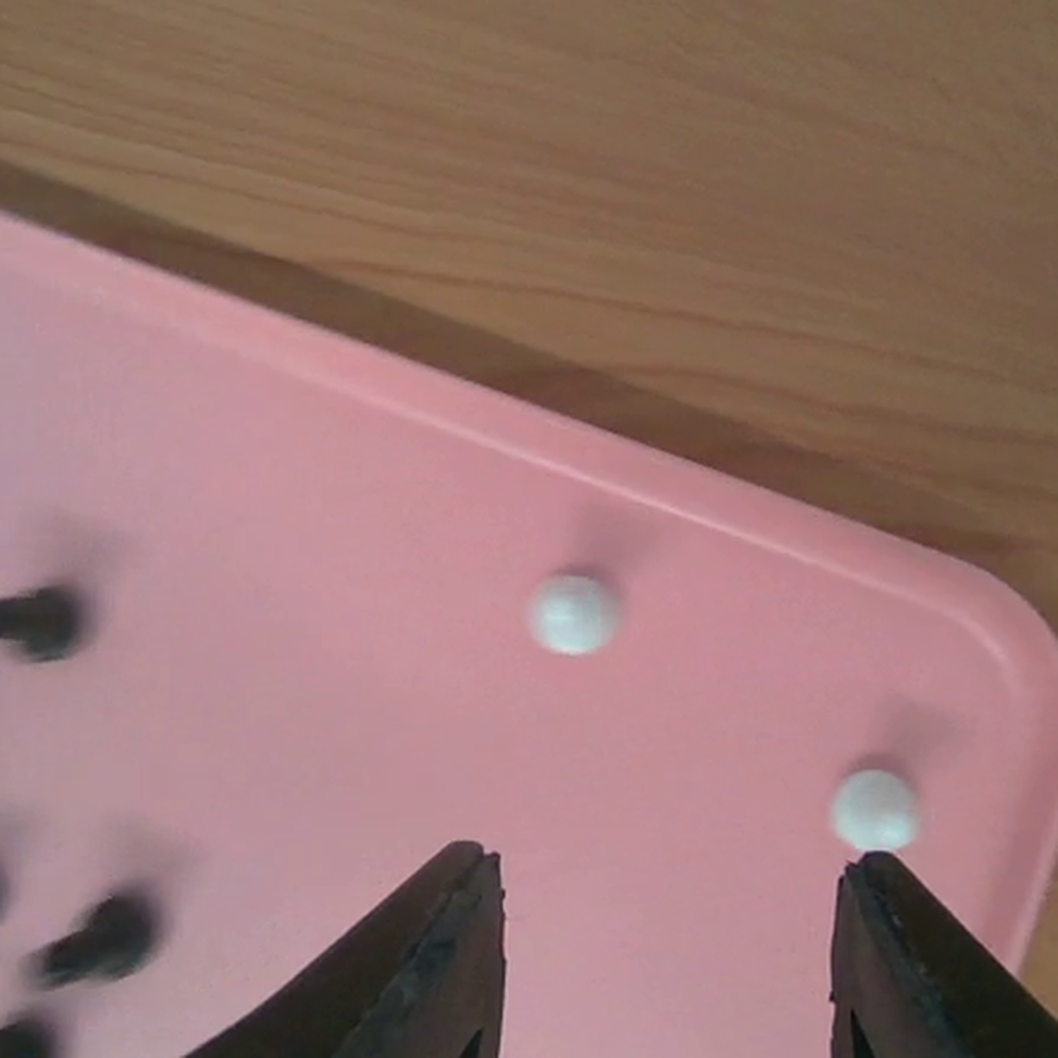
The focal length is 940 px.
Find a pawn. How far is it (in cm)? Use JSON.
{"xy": [110, 942], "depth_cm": 17.8}
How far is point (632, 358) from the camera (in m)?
0.20
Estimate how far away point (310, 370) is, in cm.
19.7
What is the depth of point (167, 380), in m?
0.20
